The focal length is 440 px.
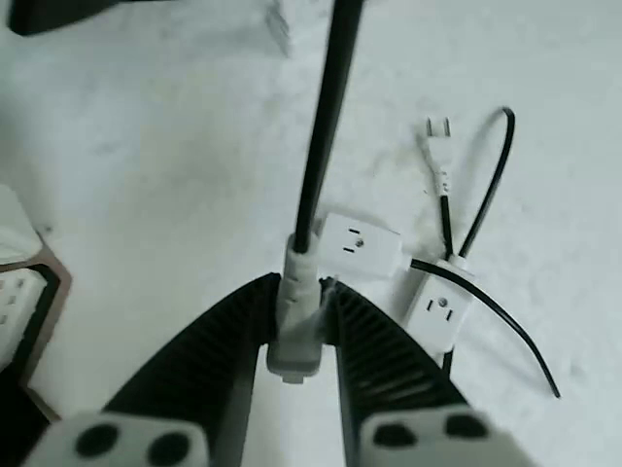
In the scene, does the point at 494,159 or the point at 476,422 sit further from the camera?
the point at 494,159

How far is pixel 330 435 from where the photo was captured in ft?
0.814

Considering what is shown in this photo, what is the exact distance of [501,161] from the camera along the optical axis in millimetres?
308

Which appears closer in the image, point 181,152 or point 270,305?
point 270,305

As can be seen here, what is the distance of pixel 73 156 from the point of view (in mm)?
277

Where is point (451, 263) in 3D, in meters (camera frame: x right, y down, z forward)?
(0.088, 0.022, 0.267)

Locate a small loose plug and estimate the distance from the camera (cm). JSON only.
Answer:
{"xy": [437, 128], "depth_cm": 31.4}

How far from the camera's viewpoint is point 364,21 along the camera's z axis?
334 millimetres

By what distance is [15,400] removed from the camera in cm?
22.5

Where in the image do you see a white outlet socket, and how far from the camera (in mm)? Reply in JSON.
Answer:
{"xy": [359, 243], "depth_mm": 276}

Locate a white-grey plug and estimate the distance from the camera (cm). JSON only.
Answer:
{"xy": [293, 332], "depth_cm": 12.1}

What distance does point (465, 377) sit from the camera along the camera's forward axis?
0.265 m

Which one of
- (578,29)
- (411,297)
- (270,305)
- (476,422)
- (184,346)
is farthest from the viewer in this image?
(578,29)

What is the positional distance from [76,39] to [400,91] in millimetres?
228

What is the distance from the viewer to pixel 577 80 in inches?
13.33

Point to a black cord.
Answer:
(326, 126)

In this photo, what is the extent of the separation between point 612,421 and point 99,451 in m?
0.304

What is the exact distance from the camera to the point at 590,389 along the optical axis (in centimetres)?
26.9

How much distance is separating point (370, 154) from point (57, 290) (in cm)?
20.9

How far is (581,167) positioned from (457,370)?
0.174 metres

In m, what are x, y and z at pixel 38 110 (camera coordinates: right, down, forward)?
(-0.171, -0.075, 0.284)
